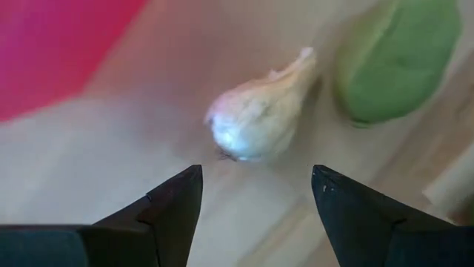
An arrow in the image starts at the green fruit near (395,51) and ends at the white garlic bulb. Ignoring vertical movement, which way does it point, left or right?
Left
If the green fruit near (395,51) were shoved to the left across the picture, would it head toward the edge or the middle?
The middle
